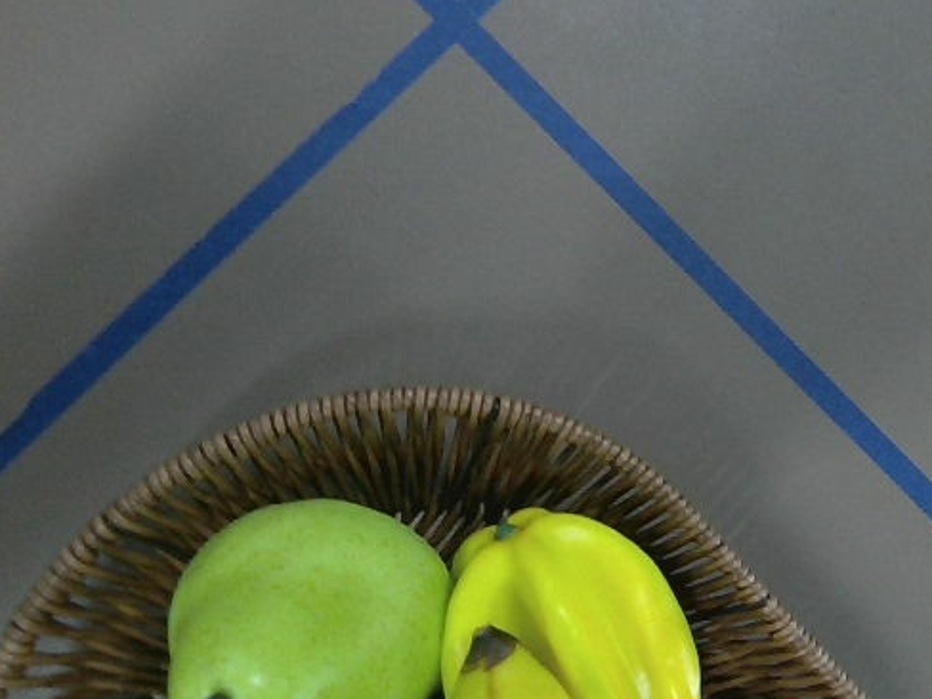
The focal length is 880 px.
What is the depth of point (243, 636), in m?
0.206
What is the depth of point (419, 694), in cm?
23.3
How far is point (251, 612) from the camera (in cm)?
21.1
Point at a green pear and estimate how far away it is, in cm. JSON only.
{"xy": [306, 615], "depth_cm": 21.4}
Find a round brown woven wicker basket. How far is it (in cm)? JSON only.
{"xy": [447, 461], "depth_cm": 27.6}
